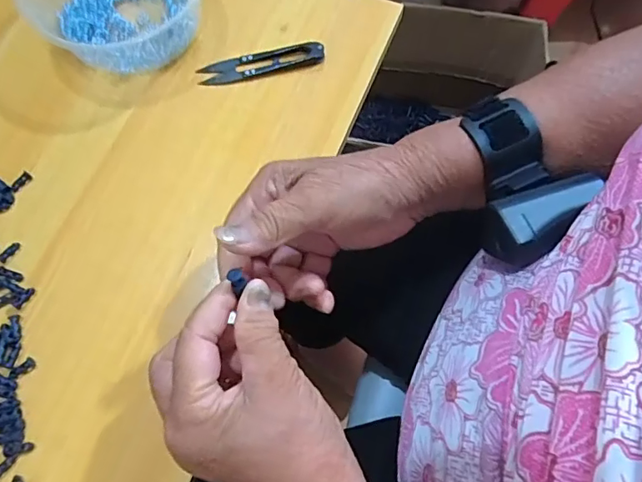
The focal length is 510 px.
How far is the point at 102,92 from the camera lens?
409 mm

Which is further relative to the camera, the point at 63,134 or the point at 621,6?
the point at 621,6

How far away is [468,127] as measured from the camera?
0.936 feet

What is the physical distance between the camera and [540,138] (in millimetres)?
284

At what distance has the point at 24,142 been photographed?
39.4cm

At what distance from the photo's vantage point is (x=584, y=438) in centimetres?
17.4

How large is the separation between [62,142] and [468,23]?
63.0 cm

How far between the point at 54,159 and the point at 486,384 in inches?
13.64

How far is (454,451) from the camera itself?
25.2 centimetres

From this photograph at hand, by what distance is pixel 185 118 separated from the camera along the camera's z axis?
0.408 metres

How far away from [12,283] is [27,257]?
0.80 inches

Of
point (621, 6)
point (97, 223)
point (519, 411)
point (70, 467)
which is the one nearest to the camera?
point (519, 411)

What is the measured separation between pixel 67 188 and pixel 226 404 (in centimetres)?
23.6

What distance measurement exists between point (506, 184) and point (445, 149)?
1.61 inches

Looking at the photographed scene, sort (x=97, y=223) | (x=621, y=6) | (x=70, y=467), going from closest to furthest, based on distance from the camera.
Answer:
1. (x=70, y=467)
2. (x=97, y=223)
3. (x=621, y=6)

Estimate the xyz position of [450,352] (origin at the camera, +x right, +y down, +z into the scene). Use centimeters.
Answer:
(7.3, 6.3, 28.5)

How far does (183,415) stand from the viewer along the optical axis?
0.774 ft

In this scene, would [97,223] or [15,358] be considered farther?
[97,223]

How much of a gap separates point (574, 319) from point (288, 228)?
139 millimetres

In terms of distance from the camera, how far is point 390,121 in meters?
0.981

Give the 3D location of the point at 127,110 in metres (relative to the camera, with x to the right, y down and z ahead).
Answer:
(-0.155, -0.104, 0.406)

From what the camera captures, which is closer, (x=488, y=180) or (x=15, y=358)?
(x=488, y=180)

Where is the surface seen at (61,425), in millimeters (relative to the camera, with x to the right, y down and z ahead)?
(-165, 117, 322)
